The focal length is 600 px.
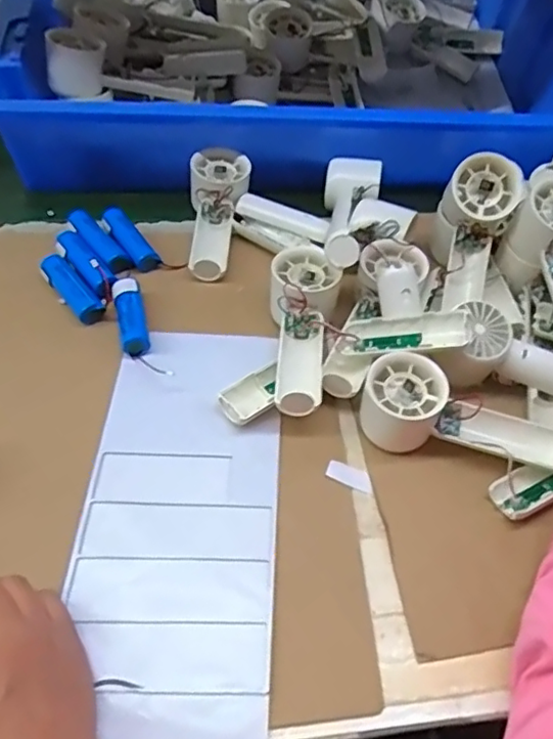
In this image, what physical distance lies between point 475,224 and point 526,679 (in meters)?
0.344

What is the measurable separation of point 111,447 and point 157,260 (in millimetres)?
189

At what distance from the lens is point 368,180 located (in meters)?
0.593

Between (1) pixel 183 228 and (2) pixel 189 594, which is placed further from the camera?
(1) pixel 183 228

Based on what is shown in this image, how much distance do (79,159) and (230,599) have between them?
450 mm

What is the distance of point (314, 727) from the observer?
0.346m

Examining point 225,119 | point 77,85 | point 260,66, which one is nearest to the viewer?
point 225,119

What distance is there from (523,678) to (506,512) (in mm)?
111

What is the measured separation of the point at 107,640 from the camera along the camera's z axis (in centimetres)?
37.0

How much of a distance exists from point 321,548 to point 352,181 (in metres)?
0.363

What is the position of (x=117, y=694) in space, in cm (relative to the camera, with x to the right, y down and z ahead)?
(-8.8, 18.0, 35.3)

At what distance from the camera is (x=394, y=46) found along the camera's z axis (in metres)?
0.733

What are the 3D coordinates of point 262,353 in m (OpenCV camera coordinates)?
(-0.011, -0.013, 0.484)

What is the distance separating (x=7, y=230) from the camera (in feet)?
1.878

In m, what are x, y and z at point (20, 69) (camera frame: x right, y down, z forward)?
(-0.253, -0.298, 0.597)

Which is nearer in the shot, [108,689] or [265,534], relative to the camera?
[108,689]

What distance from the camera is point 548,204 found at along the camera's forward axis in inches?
18.93

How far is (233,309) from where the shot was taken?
541 millimetres

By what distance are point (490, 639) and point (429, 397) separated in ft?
0.512

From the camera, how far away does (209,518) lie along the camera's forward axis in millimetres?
416

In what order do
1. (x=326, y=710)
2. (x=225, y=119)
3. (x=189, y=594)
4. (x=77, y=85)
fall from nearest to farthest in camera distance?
1. (x=326, y=710)
2. (x=189, y=594)
3. (x=225, y=119)
4. (x=77, y=85)

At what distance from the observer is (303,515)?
41.7 centimetres

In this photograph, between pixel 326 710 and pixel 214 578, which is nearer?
pixel 326 710
